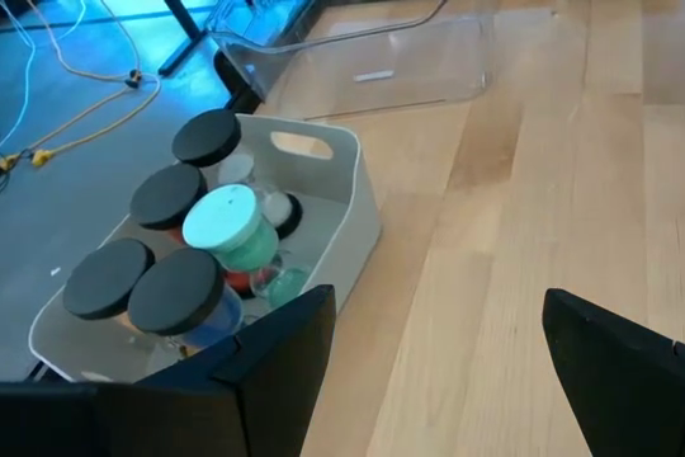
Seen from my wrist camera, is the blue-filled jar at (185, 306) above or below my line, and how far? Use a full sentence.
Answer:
In the gripper frame, the blue-filled jar at (185, 306)'s up/down displacement from the approach line is 4.2 cm down.
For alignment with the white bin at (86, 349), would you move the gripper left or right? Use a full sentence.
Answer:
With respect to the fingers, the white bin at (86, 349) is located on the left.
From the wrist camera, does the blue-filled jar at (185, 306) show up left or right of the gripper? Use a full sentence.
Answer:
Relative to the gripper, the blue-filled jar at (185, 306) is on the left.
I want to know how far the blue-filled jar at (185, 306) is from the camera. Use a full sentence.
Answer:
From the lens, the blue-filled jar at (185, 306) is about 19.0 cm away.
